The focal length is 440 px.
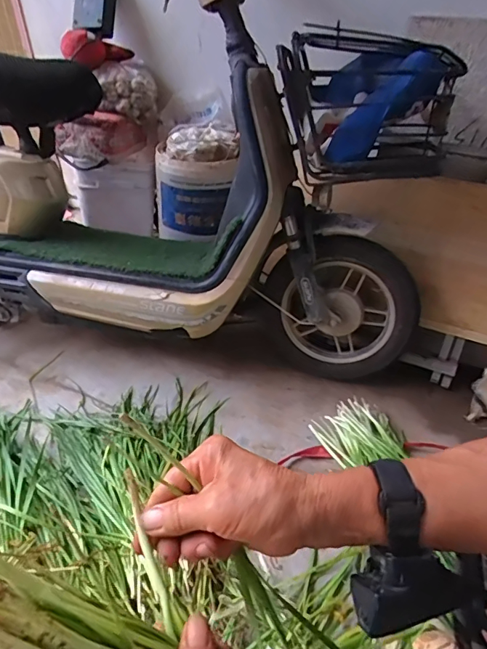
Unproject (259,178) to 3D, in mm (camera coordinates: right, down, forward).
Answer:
(31, -278, 844)

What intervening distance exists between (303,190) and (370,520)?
0.848 meters

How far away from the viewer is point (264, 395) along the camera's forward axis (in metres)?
1.090

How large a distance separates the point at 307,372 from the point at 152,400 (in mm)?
392

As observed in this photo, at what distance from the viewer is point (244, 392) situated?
1091 millimetres

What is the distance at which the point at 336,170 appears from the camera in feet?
2.838

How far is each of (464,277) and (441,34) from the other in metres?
0.529

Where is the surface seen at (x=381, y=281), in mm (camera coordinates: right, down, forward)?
(311, -97, 998)

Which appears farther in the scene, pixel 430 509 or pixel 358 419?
pixel 358 419

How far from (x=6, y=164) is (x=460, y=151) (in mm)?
1032

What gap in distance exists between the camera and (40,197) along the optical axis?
3.349 ft

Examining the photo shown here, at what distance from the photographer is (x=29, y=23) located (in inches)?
52.77

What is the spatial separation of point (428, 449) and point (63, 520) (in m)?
0.740

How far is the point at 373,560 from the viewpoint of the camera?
0.296 m

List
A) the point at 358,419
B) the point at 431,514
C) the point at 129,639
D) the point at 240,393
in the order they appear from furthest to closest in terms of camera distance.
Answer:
1. the point at 240,393
2. the point at 358,419
3. the point at 431,514
4. the point at 129,639

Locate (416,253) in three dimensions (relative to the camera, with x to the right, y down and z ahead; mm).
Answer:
(410, -168, 1055)

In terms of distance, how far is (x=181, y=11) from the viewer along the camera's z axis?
1142 millimetres

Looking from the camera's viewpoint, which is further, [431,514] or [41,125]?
[41,125]

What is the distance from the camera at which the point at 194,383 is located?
43.45 inches

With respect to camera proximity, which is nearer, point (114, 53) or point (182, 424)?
point (182, 424)

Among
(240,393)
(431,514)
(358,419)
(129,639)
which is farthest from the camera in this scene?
(240,393)

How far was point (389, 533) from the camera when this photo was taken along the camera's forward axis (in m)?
0.286

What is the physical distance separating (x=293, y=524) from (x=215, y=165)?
1.031 meters
